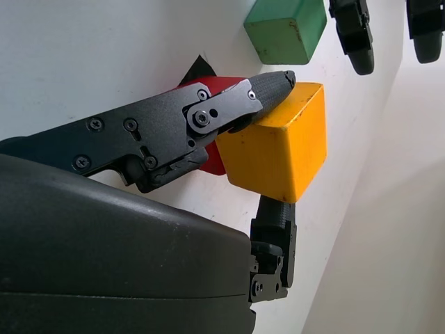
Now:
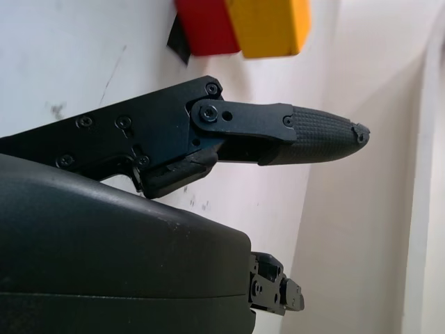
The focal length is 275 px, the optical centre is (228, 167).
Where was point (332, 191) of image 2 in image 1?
[355, 282]
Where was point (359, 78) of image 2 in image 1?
[412, 158]
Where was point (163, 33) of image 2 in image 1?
hidden
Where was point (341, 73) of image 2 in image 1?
[390, 147]
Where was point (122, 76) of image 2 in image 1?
hidden
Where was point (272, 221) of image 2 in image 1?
[271, 317]
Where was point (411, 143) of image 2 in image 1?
out of view
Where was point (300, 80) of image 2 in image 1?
[338, 157]
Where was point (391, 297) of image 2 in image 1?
out of view
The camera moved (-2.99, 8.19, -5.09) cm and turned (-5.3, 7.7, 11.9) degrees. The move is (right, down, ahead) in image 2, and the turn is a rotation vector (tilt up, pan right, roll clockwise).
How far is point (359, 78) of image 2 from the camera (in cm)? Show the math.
Match in image 1: (412, 158)
Lens distortion: small
Corrected for the turn = (412, 158) rotated by (5.3, -7.7, -11.9) degrees = (357, 102)
Parallax in y = 102 - 78 = 24 px
Pixels from centre = 102 - 167 = -65 px
Depth = (focal length · move down - pixels from centre · move ahead) / parallax = (275 · 8.19 - (-65) · (-5.09)) / 24 = (2252.25 - 330.85) / 24 = 1921.4 / 24 = 80.1 cm
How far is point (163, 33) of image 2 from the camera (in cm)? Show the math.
Match in image 1: hidden, so can't triangulate
Depth ≈ 21.3 cm
